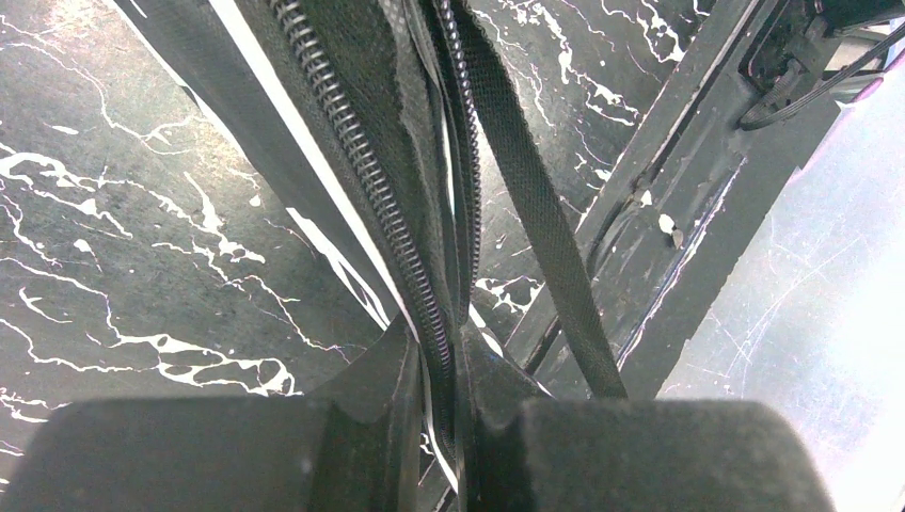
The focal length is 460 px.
the zipper teeth at (324,85) observed depth (inches) = 3
